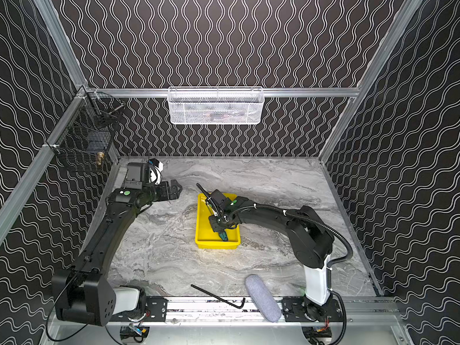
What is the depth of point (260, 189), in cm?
110.4
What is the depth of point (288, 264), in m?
0.863
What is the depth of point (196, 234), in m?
0.865
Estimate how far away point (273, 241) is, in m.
0.925
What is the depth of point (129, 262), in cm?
87.0
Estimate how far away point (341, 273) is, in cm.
84.0
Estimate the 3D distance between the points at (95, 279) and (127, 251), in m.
0.520
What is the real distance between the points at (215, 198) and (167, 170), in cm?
50.7
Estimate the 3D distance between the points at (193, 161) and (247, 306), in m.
0.745
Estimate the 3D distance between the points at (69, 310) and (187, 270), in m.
0.480
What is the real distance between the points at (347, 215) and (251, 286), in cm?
62.7
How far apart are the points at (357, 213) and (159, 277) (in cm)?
90.3
